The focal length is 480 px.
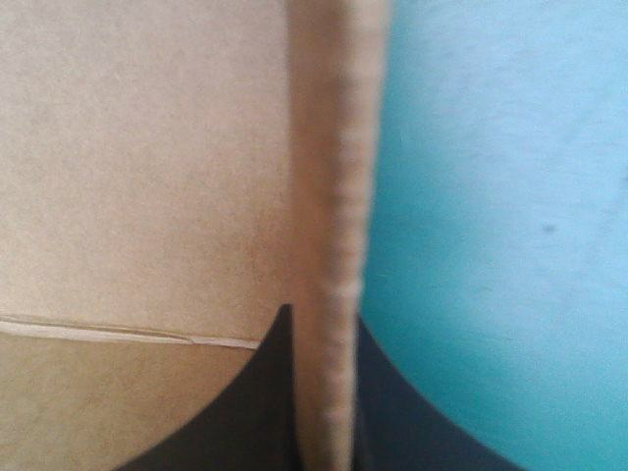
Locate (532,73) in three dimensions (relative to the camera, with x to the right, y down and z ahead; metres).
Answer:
(0.092, -0.059, 0.206)

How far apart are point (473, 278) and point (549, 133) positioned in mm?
71

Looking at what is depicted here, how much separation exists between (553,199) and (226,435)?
191 mm

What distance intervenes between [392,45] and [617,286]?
0.475 feet

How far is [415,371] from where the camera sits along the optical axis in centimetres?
23.9

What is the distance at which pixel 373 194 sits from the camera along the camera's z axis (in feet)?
0.75

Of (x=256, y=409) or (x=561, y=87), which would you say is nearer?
(x=256, y=409)

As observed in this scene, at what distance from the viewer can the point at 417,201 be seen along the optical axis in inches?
8.87

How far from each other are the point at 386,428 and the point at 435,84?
0.573 feet

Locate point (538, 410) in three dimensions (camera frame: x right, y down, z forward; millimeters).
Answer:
(106, 93, 230)

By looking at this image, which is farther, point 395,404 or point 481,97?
point 481,97

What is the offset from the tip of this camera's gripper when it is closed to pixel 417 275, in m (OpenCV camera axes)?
(0.048, -0.002, 0.109)

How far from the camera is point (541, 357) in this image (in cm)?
22.6

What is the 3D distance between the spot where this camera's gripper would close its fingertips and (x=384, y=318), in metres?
0.12

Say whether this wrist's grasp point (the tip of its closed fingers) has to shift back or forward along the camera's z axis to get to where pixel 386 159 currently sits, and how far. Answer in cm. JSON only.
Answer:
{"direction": "forward", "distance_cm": 10.3}

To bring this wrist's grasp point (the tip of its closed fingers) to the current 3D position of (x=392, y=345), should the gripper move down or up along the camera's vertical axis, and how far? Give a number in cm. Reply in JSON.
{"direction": "down", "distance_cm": 3.3}

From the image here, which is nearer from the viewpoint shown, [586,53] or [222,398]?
[222,398]

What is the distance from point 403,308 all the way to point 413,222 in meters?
0.04

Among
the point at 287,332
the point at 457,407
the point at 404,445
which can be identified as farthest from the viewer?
the point at 457,407

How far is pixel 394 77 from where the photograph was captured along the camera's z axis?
0.22 m

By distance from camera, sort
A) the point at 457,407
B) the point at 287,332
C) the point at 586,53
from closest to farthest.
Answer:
the point at 287,332 → the point at 586,53 → the point at 457,407

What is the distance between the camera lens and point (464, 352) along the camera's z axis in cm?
23.2

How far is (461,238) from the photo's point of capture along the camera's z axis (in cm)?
22.4

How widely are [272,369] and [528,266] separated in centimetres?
16.9

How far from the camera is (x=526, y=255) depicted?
0.721 ft

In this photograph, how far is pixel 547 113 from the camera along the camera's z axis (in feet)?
0.68

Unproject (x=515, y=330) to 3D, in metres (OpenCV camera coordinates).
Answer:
(0.094, 0.054, 0.226)
